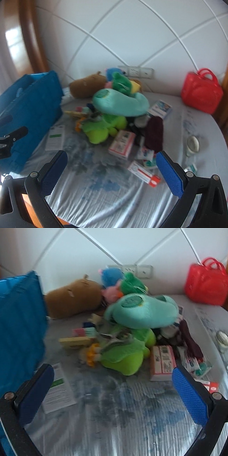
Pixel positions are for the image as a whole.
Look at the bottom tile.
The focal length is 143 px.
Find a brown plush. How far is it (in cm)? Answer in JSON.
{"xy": [75, 302], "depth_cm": 60.2}
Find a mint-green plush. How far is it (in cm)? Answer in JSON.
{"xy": [142, 311], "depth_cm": 37.7}
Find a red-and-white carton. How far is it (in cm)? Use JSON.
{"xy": [162, 362], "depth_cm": 41.6}
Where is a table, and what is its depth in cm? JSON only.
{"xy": [123, 427], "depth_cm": 31.6}
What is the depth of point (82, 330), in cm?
49.8
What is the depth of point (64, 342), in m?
0.449
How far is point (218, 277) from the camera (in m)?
0.628
